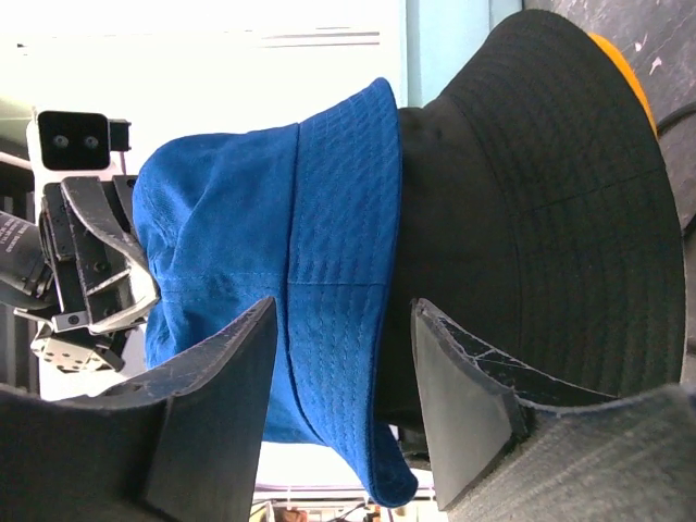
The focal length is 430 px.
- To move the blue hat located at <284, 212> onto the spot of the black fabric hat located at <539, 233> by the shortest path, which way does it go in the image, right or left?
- right
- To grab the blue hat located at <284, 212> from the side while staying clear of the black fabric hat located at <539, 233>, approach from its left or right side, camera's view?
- left
